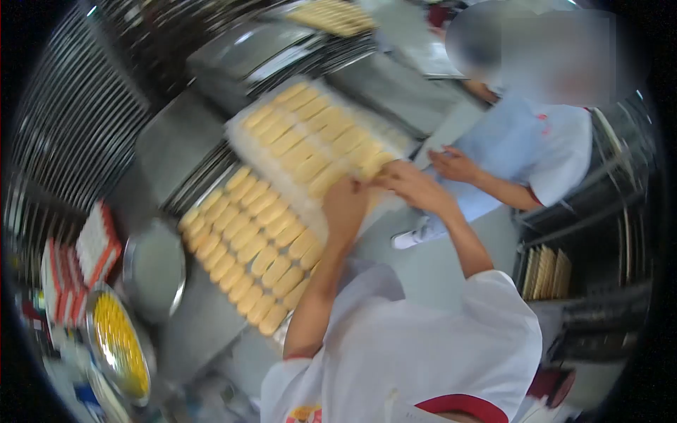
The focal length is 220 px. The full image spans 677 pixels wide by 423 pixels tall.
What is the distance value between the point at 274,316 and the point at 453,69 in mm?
1126

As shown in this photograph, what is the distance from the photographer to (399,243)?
130.5cm

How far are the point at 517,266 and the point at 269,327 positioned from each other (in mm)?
1676

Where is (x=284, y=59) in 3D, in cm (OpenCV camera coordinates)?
(-13.2, -41.0, 48.2)

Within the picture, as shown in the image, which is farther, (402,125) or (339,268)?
(402,125)

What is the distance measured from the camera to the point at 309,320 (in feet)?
1.016

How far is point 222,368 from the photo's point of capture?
968 millimetres

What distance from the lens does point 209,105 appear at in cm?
62.5

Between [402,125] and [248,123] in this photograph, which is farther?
[402,125]

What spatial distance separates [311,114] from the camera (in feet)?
1.608

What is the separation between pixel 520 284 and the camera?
105.1cm

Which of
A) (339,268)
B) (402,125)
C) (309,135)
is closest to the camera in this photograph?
(339,268)

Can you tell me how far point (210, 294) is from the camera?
19.05 inches

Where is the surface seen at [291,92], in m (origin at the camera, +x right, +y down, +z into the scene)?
(-0.108, -0.301, 0.502)

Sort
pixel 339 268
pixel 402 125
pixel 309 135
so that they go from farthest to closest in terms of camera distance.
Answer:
pixel 402 125
pixel 309 135
pixel 339 268

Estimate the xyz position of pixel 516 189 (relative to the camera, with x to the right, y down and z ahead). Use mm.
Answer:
(512, -52, 436)

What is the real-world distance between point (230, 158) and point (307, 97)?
29.7cm

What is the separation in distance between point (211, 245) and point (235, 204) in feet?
0.453

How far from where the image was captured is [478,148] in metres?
0.581

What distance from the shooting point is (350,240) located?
33.7 cm

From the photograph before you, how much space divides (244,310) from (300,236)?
0.252 metres

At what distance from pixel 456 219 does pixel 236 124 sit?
1.924 feet
